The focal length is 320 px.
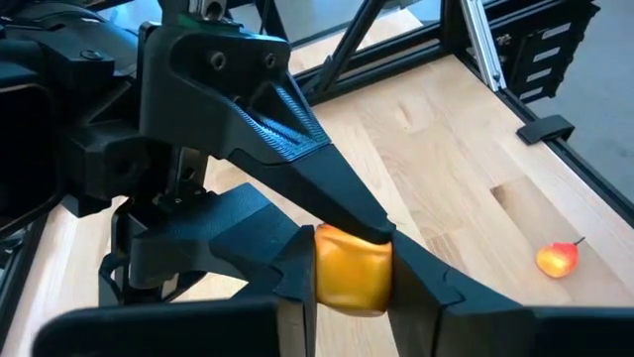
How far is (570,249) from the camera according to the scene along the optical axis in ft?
0.940

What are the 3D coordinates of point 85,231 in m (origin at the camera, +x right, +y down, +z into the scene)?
(-0.359, 0.076, 0.487)

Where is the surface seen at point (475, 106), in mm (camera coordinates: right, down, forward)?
(216, -105, 444)

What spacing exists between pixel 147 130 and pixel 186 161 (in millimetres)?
36

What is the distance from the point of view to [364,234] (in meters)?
0.089

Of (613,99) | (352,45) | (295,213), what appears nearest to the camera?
(295,213)

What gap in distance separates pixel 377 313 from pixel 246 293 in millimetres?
42

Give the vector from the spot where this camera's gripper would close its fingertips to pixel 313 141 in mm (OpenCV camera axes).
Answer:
(-12, -32, -7)

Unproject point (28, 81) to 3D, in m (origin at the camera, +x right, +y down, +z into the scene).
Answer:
(-0.082, -0.028, 0.090)

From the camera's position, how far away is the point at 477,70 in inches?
19.02

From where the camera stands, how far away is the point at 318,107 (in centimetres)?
52.2

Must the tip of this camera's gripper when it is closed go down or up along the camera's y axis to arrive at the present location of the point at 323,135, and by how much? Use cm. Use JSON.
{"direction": "up", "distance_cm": 3.5}

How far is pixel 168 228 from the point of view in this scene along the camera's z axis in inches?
4.45

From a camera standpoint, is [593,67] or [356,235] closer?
[356,235]

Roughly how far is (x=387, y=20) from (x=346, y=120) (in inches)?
10.39

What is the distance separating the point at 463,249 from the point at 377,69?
0.316m

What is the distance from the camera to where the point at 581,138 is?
4.369ft

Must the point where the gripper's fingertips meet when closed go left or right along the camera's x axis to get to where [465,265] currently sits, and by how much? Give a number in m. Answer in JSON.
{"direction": "right", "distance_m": 0.138}

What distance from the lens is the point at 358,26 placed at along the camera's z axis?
451 millimetres

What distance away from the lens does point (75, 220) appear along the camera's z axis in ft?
1.659

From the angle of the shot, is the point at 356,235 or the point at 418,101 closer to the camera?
the point at 356,235

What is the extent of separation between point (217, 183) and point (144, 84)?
40.9 cm

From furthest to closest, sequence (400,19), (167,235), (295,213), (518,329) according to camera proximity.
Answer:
(400,19) → (295,213) → (167,235) → (518,329)

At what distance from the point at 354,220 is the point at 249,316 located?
56 millimetres

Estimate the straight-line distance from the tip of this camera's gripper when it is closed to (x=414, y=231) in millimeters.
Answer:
271

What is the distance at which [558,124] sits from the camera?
15.29 inches
